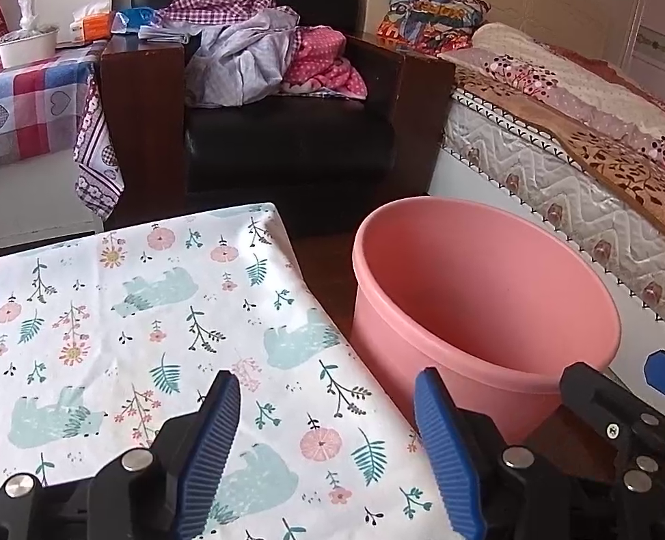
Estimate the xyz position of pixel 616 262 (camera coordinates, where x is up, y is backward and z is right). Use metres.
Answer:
(0.019, -0.769, 0.620)

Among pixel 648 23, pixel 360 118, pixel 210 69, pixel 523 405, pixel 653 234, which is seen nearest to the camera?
pixel 523 405

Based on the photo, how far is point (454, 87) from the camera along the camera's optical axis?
3.620 feet

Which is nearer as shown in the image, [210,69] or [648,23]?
[210,69]

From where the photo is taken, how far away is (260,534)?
0.568 feet

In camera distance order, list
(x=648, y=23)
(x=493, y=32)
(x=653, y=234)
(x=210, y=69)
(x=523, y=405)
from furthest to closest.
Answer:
(x=648, y=23) > (x=493, y=32) > (x=210, y=69) > (x=653, y=234) > (x=523, y=405)

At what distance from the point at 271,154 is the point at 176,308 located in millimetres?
747

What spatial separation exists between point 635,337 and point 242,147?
98.9 cm

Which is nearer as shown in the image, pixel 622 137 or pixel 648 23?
pixel 622 137

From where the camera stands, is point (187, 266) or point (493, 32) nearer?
point (187, 266)

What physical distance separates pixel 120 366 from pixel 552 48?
1998mm

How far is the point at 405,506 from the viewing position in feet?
0.621

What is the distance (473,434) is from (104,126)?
0.915 metres

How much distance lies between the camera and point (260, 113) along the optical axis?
3.183 feet

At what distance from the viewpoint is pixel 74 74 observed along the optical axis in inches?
27.50

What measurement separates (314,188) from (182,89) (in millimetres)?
437

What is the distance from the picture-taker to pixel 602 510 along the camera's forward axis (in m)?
0.062

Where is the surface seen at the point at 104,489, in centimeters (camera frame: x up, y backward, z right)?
(-4.2, -6.4, -4.3)

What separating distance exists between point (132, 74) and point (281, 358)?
2.494 ft

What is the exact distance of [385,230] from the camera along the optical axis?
356 millimetres

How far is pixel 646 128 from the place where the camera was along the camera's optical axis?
86.6cm

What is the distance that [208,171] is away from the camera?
36.02 inches

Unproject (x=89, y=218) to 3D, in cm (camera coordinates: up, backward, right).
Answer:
(13.1, -92.9, -60.9)
